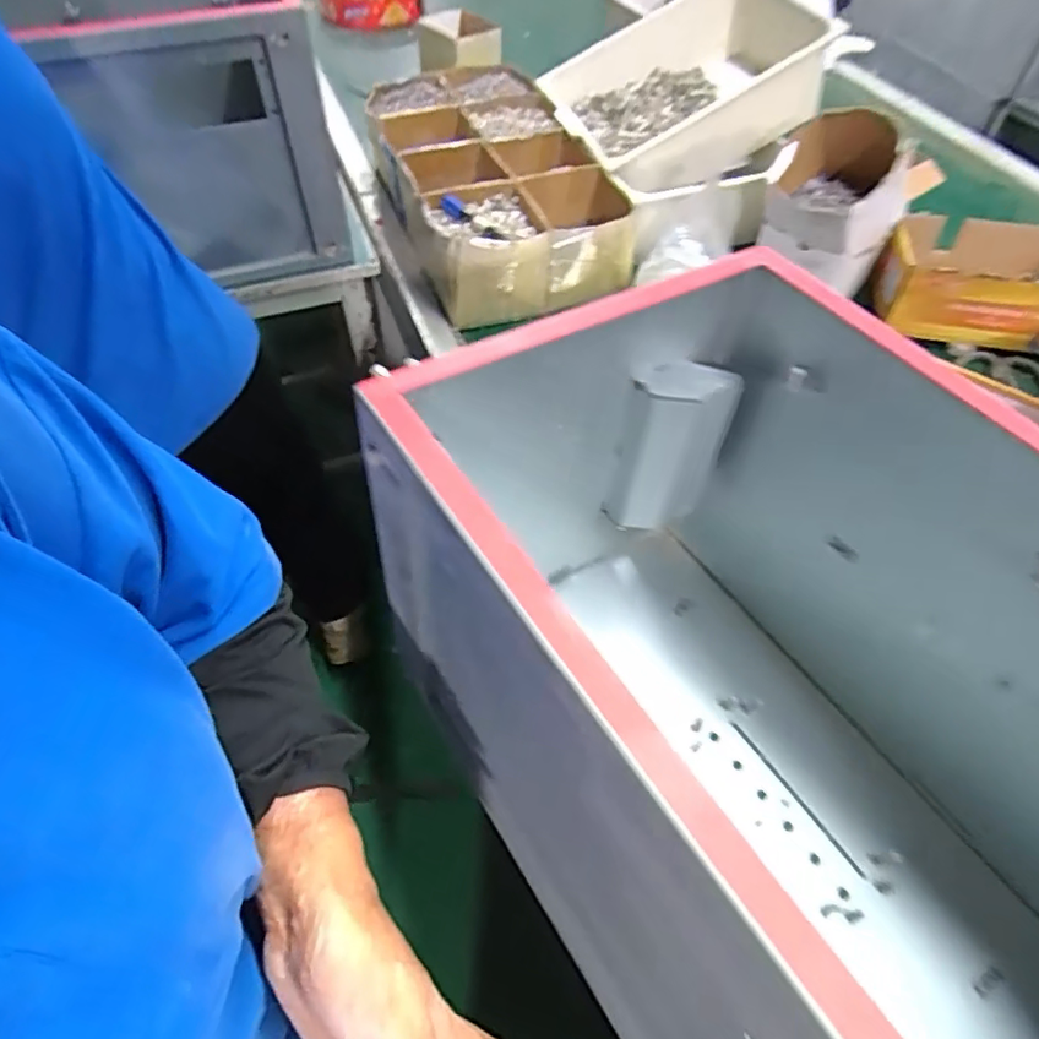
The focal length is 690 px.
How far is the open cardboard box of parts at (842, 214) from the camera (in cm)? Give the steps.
Opposite edges: (883, 114), (794, 263)
True size: about 22.3 cm
Size in the image = sqrt((883 - 794)^2 + (263 - 114)^2) = 174 px
Distance = focal length * true size / size in the image = 690 * 22.3 / 174 = 88.4 cm
